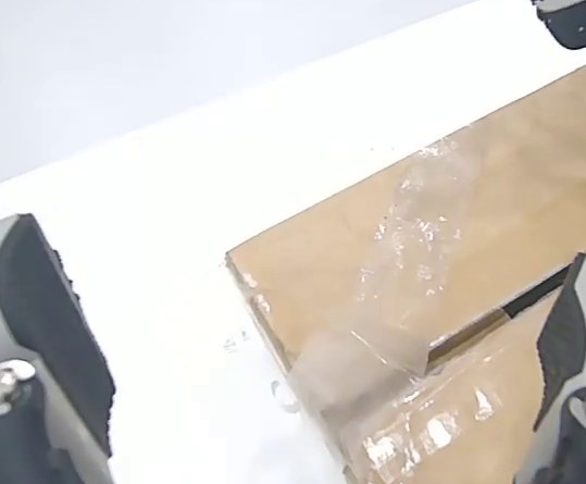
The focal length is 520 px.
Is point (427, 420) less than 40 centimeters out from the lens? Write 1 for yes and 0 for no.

1

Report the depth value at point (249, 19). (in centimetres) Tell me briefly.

The range from the camera to point (249, 19) is 159.9 centimeters.

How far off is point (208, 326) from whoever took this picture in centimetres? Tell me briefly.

Point (208, 326) is at a depth of 46.7 centimeters.

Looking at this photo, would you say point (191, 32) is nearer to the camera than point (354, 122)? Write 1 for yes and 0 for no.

0

